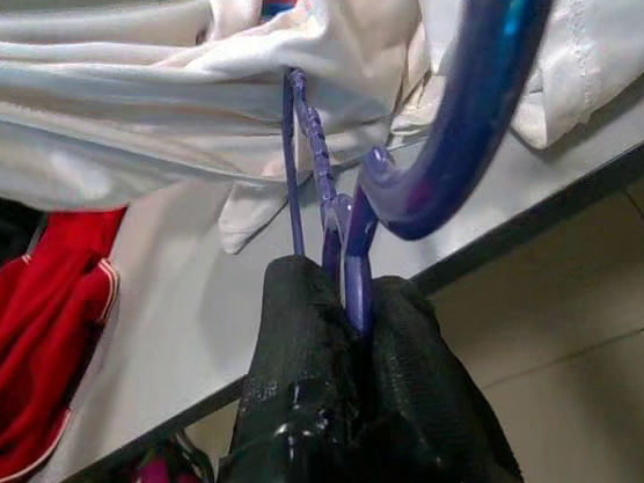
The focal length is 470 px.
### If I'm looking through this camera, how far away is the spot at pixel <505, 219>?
15.9 cm

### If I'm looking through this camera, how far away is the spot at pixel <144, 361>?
34.0 cm

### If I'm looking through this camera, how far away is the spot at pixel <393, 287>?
8.1 cm

